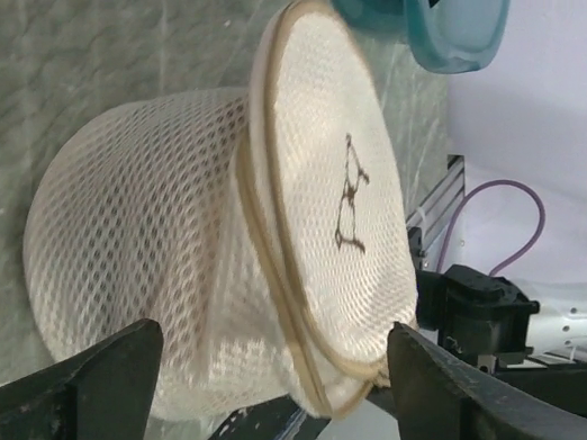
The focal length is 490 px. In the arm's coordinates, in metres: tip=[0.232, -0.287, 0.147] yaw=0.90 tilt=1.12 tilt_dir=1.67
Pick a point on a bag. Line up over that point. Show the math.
Bag: pixel (215, 225)
Spot straight below the gripper: (187, 310)
Error right in the image ≈ 0.008 m
Error up in the image ≈ 0.029 m
Image right, in the arm's axes = (cos(yaw), sin(yaw)) = (cos(0.90), sin(0.90)) = (0.622, 0.783)
Image up, in the arm's axes = (-sin(yaw), cos(yaw)) = (-0.783, 0.622)
Move = error right × image right + error up × image up = 0.008 × (0.622, 0.783) + 0.029 × (-0.783, 0.622) = (-0.018, 0.024) m
New position = tip + move = (0.232, -0.287) + (-0.018, 0.024) = (0.214, -0.263) m
Length of the move = √((-0.018)² + 0.024²) = 0.030 m
Lined up before the move (within 0.02 m)? 0.030 ≥ 0.02, so no
